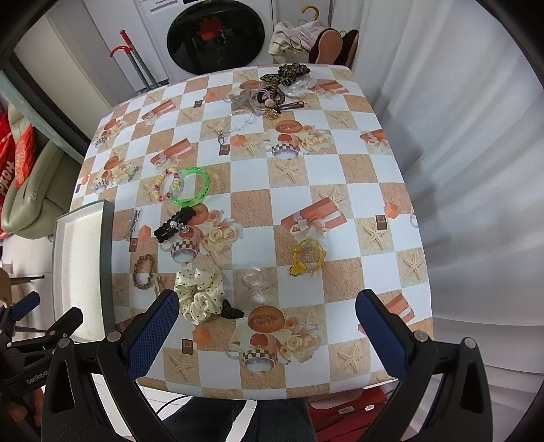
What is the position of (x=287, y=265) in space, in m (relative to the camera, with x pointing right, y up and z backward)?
(0.031, -0.049, -0.309)

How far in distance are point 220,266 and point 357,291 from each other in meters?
0.214

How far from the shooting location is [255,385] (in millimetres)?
253

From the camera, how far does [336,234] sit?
1.043 ft

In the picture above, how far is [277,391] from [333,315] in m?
0.145

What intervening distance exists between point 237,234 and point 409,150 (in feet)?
1.898

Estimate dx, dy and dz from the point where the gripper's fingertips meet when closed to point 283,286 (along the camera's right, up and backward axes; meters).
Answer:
(0.024, -0.043, -0.172)

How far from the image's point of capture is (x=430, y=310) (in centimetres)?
26.2

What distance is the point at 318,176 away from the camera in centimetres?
34.7

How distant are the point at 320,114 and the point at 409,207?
0.864ft

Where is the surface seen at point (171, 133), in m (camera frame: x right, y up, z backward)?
(-0.214, 0.223, -0.398)

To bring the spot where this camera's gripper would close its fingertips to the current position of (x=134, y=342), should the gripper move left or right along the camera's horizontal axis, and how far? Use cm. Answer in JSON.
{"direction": "left", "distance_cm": 5.7}

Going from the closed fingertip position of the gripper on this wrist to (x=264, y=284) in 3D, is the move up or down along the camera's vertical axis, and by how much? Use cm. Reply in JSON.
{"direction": "down", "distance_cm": 4.0}

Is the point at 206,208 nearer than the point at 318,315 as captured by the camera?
No

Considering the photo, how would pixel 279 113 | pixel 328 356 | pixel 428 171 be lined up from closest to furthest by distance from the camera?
pixel 328 356
pixel 279 113
pixel 428 171

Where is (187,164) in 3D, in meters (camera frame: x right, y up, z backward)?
(-0.152, 0.130, -0.370)

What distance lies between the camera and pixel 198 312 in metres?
0.274

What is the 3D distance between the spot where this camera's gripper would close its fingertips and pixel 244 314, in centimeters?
18.7

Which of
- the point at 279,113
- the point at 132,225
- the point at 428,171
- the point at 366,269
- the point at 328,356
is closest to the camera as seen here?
the point at 328,356

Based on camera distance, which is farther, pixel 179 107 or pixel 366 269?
pixel 179 107

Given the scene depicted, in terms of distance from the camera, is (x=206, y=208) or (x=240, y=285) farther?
(x=206, y=208)

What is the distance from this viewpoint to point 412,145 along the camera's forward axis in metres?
0.476

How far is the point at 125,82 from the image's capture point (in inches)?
29.78

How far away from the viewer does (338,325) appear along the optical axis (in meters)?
0.277

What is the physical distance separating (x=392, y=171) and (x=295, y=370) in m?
0.391

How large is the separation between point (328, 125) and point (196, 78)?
39.5 centimetres

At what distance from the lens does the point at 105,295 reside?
286 millimetres
